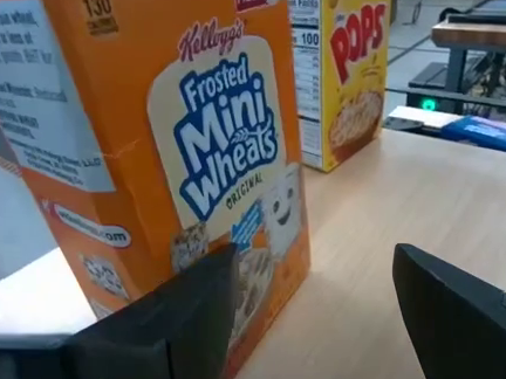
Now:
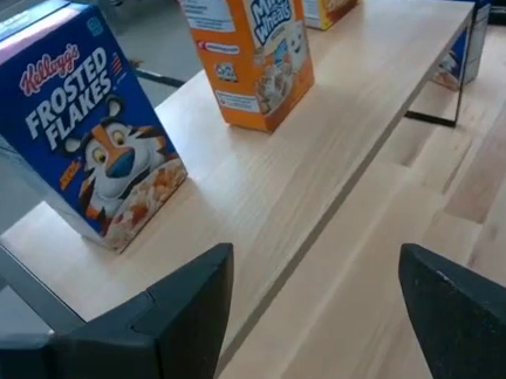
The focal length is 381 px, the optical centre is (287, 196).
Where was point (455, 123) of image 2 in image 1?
hidden
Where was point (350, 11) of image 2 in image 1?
[364, 147]
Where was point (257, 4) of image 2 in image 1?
[194, 124]
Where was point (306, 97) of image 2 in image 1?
[294, 302]
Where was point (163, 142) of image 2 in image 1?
out of view
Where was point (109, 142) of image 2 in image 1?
out of view
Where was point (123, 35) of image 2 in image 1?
hidden
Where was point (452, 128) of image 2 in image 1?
hidden
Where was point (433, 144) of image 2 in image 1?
hidden
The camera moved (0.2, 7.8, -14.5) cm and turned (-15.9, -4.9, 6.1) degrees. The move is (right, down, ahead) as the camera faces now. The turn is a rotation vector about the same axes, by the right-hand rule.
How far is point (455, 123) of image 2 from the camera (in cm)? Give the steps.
Match in image 1: hidden, so can't triangulate
Depth ≈ 45.4 cm
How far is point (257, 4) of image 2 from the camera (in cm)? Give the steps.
Match in image 1: (194, 124)
Lens distortion: small
With the camera's turn undone = (194, 124) rotated by (15.9, 4.9, -6.1) degrees = (208, 18)
Parallax in x = 208 - 257 = -49 px
Pixels from centre = 208 - 287 = -79 px
Depth = (focal length × move right - pixels from centre × move ahead) / parallax = (381 × 0.2 - (-79) × (-14.5)) / (-49) = (76.2 - 1145.5) / (-49) = -1069.3 / (-49) = 21.8 cm
